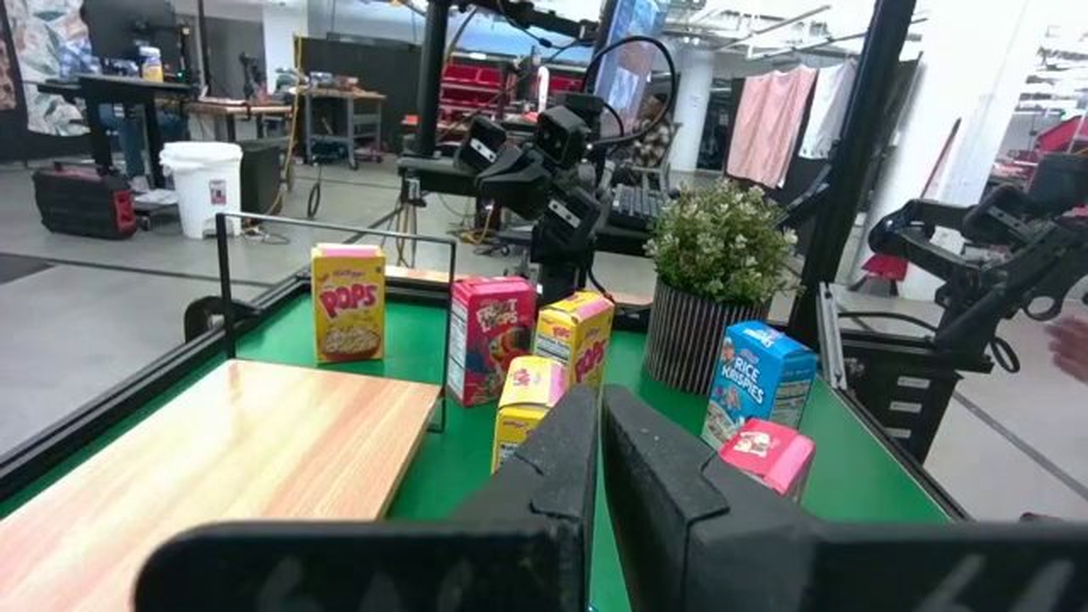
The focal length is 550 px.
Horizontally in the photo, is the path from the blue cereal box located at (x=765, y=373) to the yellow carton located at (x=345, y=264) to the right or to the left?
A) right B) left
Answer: B) left
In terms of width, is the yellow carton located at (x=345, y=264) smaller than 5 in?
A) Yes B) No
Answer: A) Yes
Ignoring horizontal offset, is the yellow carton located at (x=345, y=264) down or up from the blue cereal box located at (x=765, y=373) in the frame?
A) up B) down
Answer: A) up
